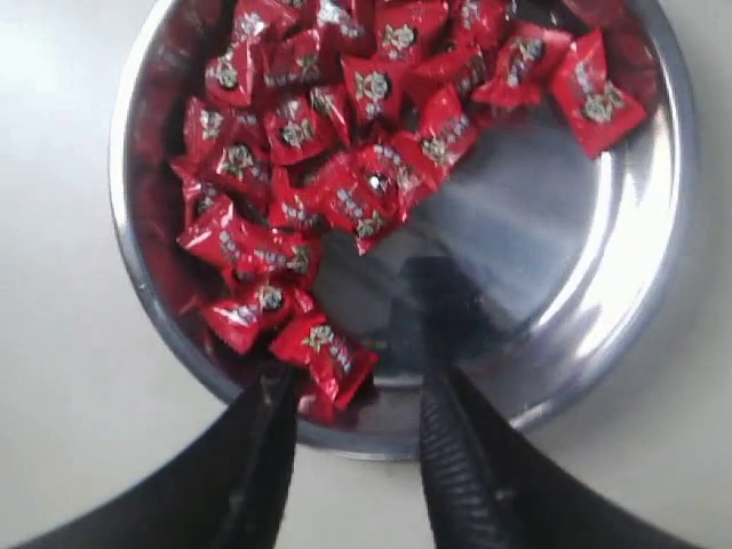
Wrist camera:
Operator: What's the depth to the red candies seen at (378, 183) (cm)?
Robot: 24.1 cm
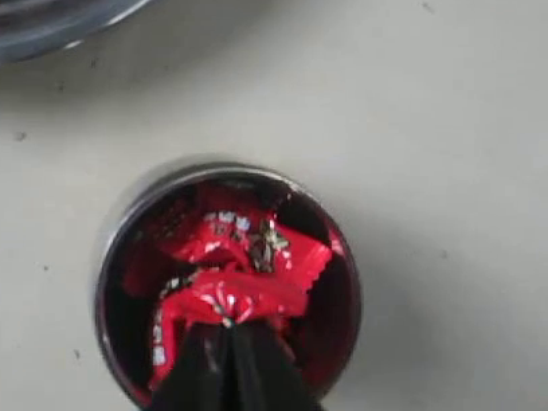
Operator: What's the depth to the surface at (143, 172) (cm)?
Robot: 23.4 cm
